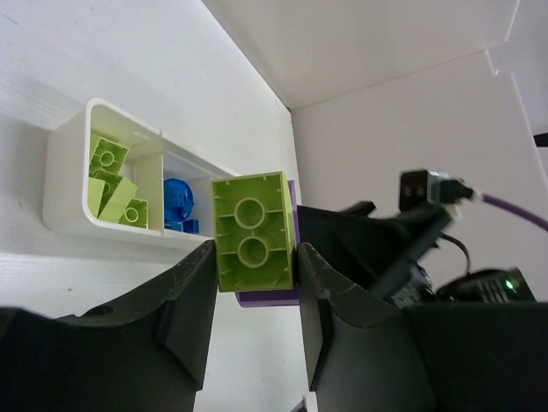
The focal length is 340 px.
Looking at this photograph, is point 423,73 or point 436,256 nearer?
point 436,256

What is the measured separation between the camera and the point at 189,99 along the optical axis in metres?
0.477

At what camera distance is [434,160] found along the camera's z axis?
80.8 cm

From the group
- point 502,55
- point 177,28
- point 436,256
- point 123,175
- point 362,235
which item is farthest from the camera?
point 502,55

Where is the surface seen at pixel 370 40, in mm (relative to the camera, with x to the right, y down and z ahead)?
(215, -367, 747)

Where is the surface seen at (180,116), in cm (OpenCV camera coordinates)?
(-12.4, -11.9, 44.8)

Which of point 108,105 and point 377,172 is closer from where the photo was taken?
point 108,105

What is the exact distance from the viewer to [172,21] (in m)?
0.474

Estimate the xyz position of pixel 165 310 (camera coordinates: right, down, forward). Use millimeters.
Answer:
(-24, 23, 74)

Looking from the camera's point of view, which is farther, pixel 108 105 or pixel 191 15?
pixel 191 15

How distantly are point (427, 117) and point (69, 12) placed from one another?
2.546ft

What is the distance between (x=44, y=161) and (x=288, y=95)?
745 millimetres

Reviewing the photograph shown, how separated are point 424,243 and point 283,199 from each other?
0.150 meters

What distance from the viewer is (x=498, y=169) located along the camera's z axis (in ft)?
2.463

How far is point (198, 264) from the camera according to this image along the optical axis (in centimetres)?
10.9

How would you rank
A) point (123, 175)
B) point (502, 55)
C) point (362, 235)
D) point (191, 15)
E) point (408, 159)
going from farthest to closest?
point (502, 55) → point (408, 159) → point (191, 15) → point (123, 175) → point (362, 235)

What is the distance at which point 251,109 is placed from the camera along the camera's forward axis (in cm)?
68.1

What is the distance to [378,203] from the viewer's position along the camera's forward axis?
33.13 inches

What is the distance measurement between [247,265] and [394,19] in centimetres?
74.0

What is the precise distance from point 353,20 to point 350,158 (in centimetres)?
33.2

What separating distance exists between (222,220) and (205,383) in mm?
323

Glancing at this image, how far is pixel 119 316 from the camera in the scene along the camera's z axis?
6.6cm

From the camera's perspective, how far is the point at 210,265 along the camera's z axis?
0.407ft
